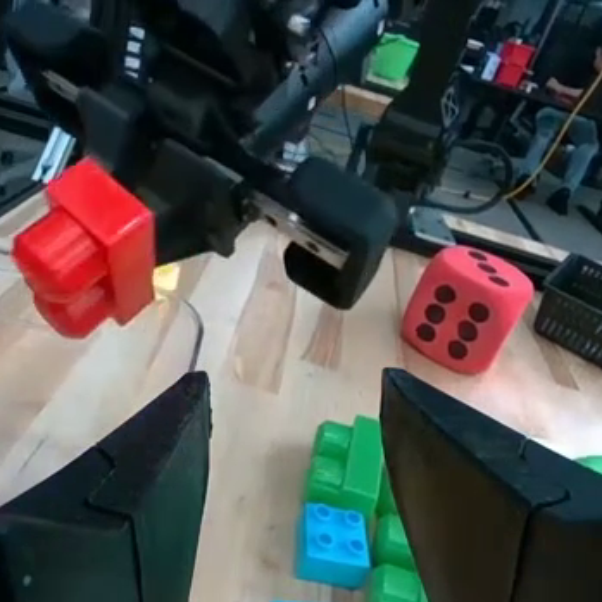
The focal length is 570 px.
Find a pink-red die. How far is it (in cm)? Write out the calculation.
Location: (471, 295)
Endpoints: (431, 359), (495, 257)
Size in the image = √((495 - 431)² + (359 - 257)²) = 120 px
Real size ≈ 9.8 cm
Distance = focal length · real size / size in the image = 570 · 9.8 / 120 = 46.5 cm
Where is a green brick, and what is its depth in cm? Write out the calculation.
Location: (390, 542)
Endpoints: (394, 516), (394, 564)
Size in the image = 564 - 516 = 48 px
Real size ≈ 2.4 cm
Distance = focal length · real size / size in the image = 570 · 2.4 / 48 = 28.5 cm
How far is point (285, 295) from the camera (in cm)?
50.9
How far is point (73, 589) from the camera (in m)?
0.046
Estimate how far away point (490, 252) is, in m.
0.695
